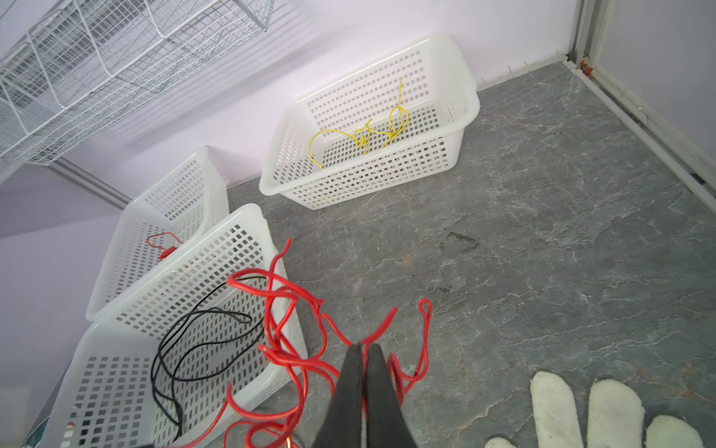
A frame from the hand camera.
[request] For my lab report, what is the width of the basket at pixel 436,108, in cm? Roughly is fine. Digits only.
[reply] 35
